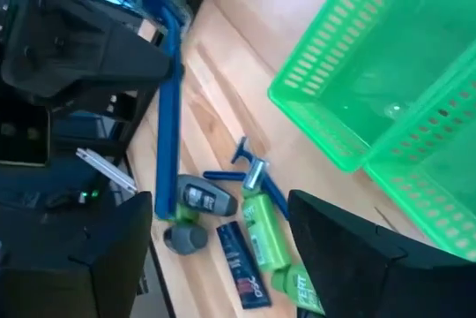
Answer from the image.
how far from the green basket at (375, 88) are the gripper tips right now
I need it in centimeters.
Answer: About 21.6 cm.
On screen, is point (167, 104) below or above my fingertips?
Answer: Above.
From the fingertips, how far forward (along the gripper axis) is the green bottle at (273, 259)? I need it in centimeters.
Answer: About 14.5 cm.
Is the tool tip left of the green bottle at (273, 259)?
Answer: Yes.
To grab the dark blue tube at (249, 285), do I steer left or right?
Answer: Right.
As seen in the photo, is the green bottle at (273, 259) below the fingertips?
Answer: Yes.
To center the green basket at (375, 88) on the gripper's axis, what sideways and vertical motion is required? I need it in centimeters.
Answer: Right 14.4 cm; up 2.4 cm.
